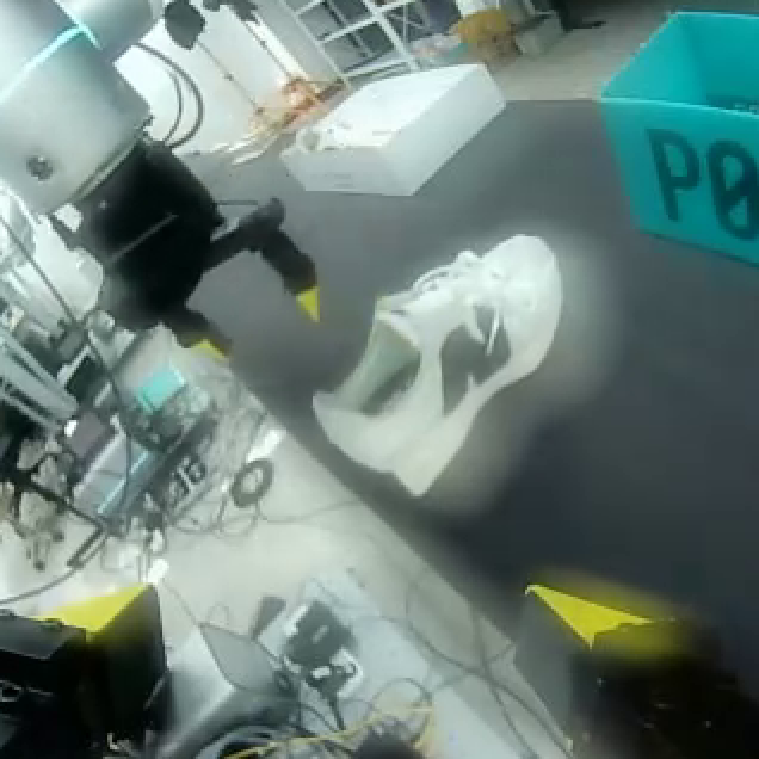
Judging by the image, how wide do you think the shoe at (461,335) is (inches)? 4.9 in
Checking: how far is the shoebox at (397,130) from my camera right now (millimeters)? 700 mm
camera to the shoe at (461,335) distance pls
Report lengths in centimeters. 39.9 cm
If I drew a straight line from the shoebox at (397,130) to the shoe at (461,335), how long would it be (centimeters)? 48.3 cm
